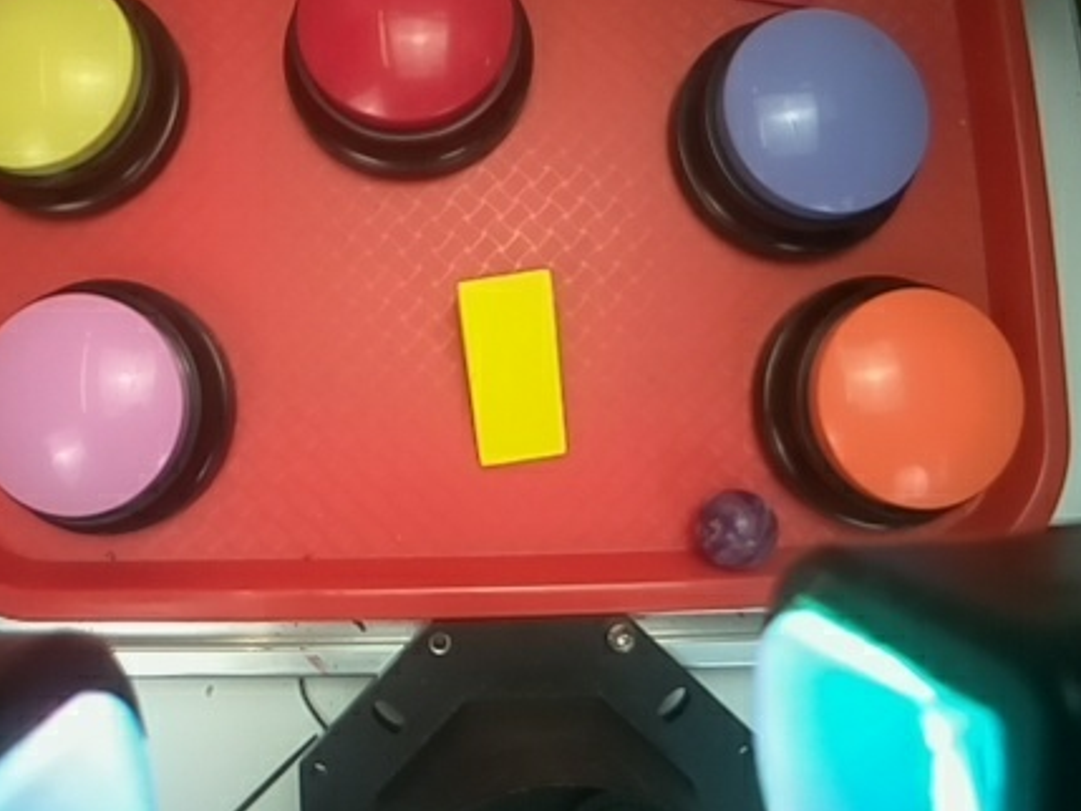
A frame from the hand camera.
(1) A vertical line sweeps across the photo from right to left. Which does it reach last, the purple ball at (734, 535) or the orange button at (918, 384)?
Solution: The purple ball.
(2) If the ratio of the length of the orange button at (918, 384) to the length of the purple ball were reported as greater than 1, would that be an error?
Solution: No.
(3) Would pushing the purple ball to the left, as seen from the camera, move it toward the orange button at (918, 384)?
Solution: No.
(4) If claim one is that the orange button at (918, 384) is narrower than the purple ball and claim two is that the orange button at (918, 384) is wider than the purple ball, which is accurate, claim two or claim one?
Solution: Claim two.
